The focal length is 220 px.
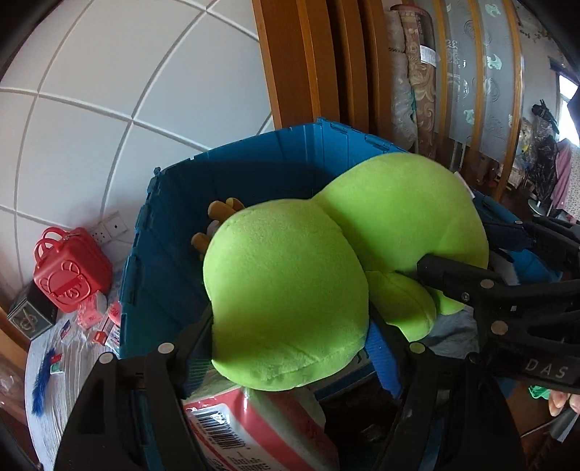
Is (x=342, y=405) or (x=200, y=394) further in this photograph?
(x=342, y=405)

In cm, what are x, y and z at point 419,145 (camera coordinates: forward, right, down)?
(86.6, 63.1, -48.1)

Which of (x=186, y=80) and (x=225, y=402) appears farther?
(x=186, y=80)

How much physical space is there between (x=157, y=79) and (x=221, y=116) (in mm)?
256

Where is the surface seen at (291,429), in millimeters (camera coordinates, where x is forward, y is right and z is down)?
(96, 1, 108)

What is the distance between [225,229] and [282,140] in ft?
1.464

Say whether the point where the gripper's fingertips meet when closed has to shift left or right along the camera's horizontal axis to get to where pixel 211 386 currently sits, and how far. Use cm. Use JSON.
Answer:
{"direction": "left", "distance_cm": 4.3}

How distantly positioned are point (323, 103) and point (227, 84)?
308 millimetres

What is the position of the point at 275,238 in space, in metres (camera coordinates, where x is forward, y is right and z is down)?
(0.089, -0.005, -0.002)

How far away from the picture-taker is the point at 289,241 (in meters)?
0.088

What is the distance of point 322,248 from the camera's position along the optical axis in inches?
3.54

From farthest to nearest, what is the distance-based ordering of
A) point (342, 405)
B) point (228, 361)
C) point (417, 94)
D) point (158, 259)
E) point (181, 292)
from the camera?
point (417, 94) > point (181, 292) > point (158, 259) > point (342, 405) > point (228, 361)

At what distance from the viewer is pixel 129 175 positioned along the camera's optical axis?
553mm

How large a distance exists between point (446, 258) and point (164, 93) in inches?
29.28

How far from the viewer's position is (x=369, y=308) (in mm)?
99

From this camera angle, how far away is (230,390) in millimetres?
96

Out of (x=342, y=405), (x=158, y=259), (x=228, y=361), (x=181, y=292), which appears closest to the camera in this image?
(x=228, y=361)

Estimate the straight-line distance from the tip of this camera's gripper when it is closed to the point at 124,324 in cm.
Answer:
13.2

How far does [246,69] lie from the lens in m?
0.540

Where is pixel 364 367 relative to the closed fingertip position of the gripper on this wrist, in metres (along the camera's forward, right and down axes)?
(0.019, 0.060, 0.062)

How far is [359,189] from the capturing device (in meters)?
0.103

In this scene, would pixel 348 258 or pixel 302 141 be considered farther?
pixel 302 141

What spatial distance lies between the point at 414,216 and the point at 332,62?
687mm

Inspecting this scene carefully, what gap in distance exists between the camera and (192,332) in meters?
0.079

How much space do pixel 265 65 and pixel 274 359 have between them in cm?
72.6

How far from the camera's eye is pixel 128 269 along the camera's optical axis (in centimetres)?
17.6

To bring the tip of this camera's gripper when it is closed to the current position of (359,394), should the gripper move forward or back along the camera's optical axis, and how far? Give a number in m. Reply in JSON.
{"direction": "forward", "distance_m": 0.024}
